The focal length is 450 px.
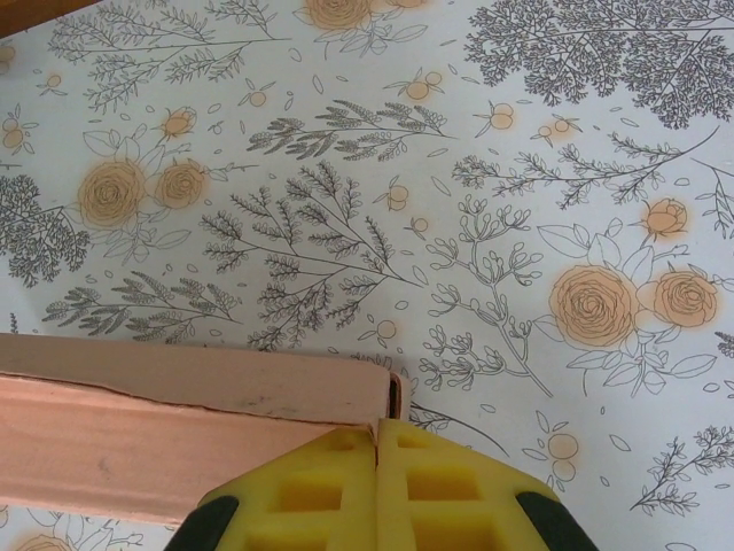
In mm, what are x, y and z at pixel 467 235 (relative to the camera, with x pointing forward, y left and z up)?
(222, -48, 19)

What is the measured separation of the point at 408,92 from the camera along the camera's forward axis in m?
0.242

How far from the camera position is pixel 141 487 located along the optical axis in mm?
111

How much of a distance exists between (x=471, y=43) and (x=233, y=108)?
0.452 feet

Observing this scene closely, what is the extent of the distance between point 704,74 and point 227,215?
0.844 feet

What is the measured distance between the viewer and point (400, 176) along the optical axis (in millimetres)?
233

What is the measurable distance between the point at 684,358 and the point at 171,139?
0.932ft

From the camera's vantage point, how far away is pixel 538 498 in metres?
0.062

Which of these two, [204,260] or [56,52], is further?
[56,52]

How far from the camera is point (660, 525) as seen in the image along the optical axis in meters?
0.187

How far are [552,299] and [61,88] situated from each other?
307 millimetres

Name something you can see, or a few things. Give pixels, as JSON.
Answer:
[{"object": "box", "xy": [172, 431]}]

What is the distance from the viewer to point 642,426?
19.6 cm

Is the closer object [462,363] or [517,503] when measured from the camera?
[517,503]

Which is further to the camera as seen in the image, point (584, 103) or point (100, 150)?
point (100, 150)

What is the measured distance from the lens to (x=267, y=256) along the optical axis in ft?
0.761

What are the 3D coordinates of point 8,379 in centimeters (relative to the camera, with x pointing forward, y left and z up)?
(10.2, 8.3, -2.4)

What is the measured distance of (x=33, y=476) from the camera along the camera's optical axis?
114 mm
